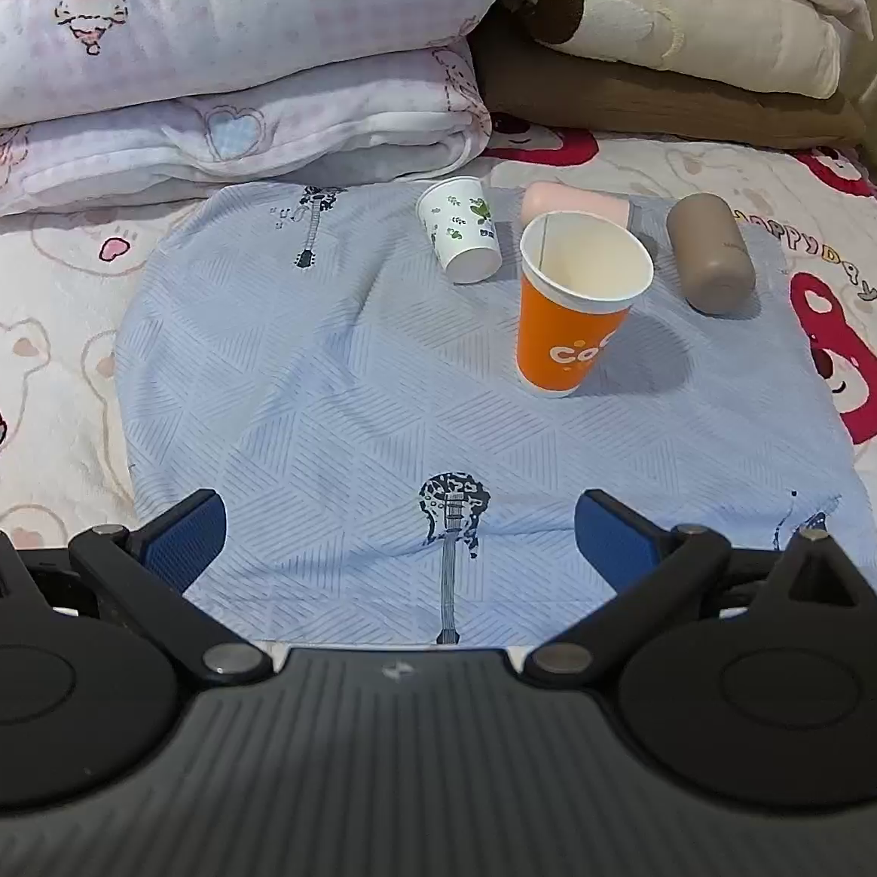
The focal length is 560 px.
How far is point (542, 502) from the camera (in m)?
0.40
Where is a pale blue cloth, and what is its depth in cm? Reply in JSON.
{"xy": [313, 389], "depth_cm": 45.4}
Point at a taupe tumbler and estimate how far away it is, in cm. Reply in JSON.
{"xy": [710, 254], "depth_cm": 45.5}
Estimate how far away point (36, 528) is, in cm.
38.4
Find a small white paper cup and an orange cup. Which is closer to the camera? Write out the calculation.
Small white paper cup: pixel (461, 236), depth: about 48.2 cm
Orange cup: pixel (576, 310), depth: about 34.7 cm
Depths: 34.7 < 48.2
Closer: orange cup
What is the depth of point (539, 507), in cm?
39.6
